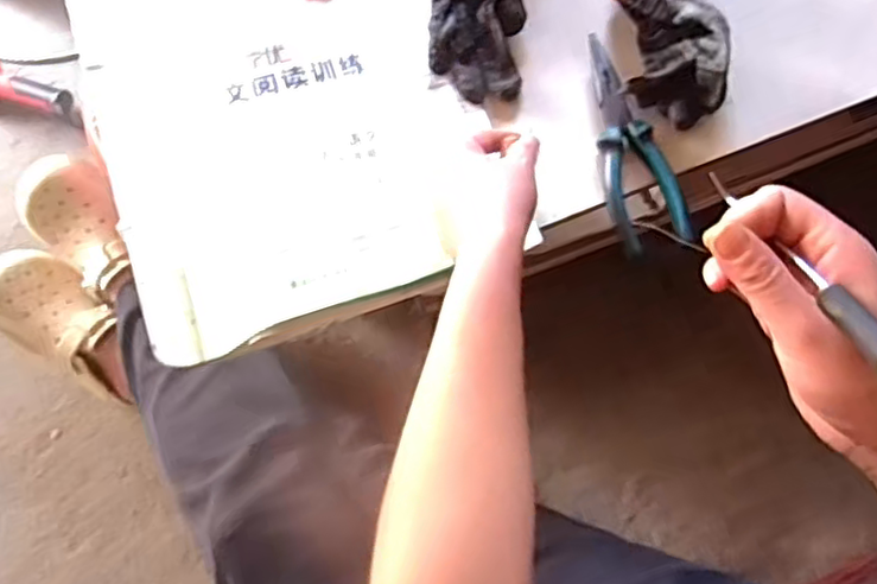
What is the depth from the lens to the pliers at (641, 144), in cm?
59.4
